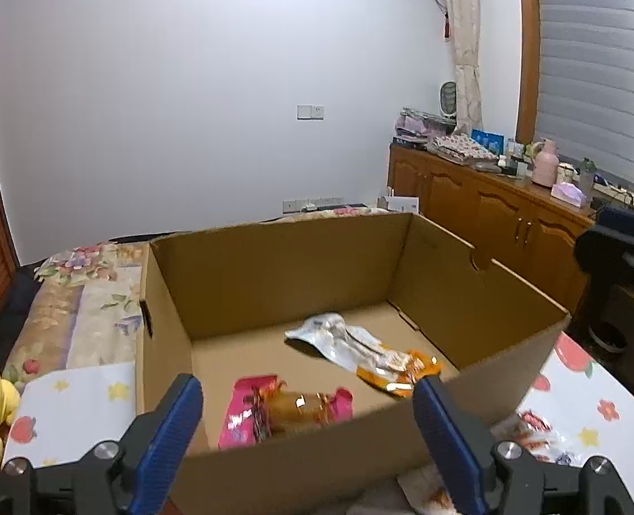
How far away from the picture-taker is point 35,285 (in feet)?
2.588

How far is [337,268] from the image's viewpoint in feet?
1.290

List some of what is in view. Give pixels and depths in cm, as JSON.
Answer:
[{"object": "low wooden cabinet", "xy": [498, 208], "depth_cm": 149.0}, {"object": "pink snack packet", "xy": [284, 411], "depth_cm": 24.3}, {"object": "open cardboard box", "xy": [255, 281], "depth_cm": 35.8}]

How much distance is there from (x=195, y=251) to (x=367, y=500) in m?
0.266

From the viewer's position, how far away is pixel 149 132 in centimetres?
164.8

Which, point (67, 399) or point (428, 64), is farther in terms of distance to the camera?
point (428, 64)

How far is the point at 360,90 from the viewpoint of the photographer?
201.2 cm

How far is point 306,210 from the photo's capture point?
2.223m

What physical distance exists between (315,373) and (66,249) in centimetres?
204.2

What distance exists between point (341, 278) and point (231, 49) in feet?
5.789

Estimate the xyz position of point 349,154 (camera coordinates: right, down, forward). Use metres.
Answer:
(0.211, -0.674, 2.184)

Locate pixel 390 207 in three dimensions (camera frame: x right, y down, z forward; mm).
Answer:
(456, -318, 2125)

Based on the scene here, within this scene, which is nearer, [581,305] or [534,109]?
[581,305]

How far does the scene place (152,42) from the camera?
4.678ft

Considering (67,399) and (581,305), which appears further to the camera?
(581,305)

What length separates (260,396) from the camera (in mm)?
265

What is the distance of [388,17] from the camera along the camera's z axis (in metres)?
1.833

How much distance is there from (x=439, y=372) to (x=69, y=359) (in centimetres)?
70.0
